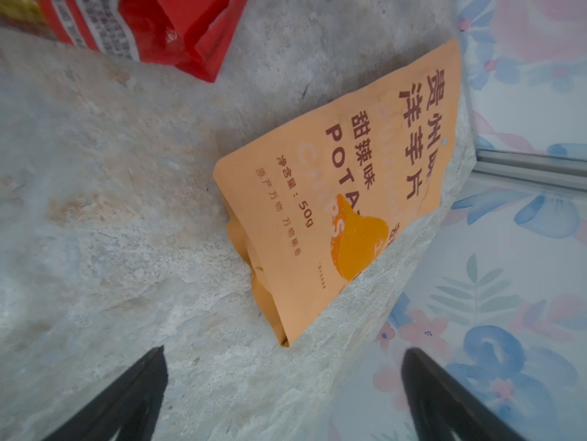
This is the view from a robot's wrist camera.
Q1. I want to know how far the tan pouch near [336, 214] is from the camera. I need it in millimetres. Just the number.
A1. 170

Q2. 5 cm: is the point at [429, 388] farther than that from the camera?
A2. yes

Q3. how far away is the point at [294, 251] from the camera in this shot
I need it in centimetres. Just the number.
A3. 15

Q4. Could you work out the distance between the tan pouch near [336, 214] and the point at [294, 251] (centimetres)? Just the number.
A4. 4

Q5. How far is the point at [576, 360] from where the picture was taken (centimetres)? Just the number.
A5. 30

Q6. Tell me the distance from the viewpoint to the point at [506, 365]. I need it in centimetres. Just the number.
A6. 33

